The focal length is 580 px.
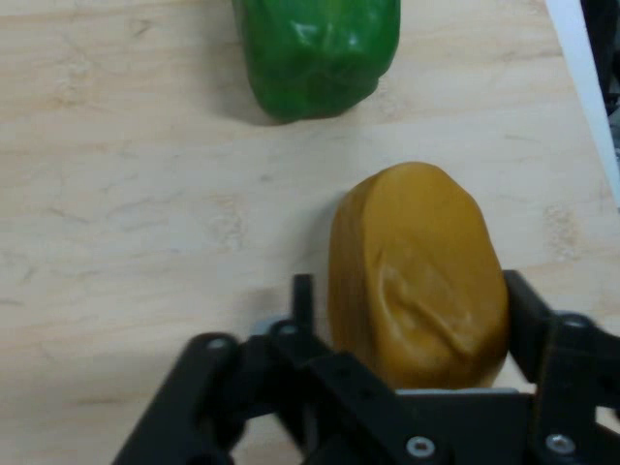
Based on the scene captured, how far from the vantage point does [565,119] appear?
0.780 feet

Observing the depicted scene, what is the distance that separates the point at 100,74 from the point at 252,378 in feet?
0.470

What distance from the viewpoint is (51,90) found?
0.219 meters

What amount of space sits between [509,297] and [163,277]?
113 millimetres

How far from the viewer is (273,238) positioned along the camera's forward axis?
210 millimetres

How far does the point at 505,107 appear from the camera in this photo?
236mm

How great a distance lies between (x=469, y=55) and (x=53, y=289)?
182 mm

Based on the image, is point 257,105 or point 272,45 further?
point 257,105

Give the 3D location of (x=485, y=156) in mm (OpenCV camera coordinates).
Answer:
(68, -29, 228)

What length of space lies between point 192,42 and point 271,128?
0.047 meters

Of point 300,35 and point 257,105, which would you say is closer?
point 300,35

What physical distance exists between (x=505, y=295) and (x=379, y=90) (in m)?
0.101

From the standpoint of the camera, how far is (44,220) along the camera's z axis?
0.672 feet

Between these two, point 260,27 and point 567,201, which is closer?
point 260,27

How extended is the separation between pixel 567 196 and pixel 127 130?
168mm

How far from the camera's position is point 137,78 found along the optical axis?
22.3 centimetres

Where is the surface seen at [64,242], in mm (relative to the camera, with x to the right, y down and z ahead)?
(-85, 4, 203)

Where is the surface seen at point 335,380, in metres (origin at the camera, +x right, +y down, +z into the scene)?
(0.005, 0.029, 0.113)

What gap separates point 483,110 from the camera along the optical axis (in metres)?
0.234

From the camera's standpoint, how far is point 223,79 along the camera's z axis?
22.7 cm

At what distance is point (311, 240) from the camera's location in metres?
0.211
